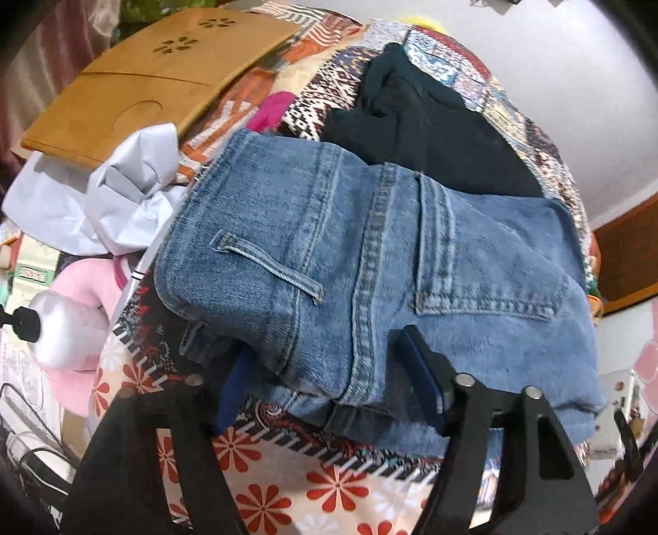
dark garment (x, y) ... (432, 136)
